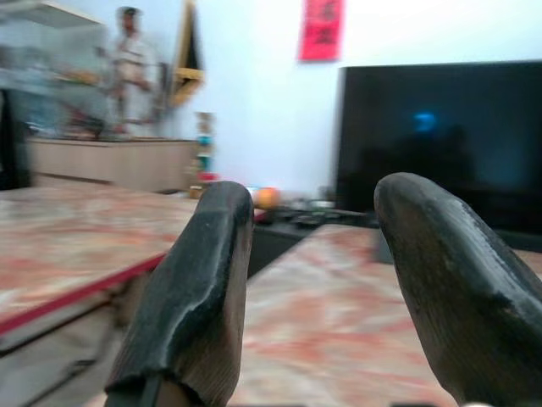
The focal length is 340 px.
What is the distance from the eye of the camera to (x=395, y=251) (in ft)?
0.299

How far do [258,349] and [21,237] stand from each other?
0.647 m

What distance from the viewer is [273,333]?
0.432 metres

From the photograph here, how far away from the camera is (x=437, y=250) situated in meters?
0.067

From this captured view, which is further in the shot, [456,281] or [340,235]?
[340,235]

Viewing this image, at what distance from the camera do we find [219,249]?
64mm

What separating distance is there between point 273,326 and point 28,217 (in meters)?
0.745

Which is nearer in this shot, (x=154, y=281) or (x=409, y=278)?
(x=154, y=281)

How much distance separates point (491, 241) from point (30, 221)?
98.8 centimetres

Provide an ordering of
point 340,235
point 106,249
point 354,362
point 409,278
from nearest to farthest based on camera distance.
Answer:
1. point 409,278
2. point 354,362
3. point 106,249
4. point 340,235

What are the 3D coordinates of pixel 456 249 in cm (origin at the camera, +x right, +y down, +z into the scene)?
(3.4, 1.0, 6.3)

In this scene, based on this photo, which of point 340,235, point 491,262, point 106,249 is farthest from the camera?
point 340,235

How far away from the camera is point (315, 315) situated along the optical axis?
484 millimetres

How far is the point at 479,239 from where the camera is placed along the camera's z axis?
63 mm

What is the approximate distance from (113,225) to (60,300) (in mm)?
387

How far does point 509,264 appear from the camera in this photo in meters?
0.059

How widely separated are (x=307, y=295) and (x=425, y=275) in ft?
1.621

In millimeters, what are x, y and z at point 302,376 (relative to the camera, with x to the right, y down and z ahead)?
(34, 187, 355)

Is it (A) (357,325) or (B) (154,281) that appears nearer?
(B) (154,281)

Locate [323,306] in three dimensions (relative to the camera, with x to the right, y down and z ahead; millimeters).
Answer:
(81, 164, 514)

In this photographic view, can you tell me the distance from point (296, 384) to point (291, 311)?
151mm

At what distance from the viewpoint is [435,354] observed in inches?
2.84

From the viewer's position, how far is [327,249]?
796mm
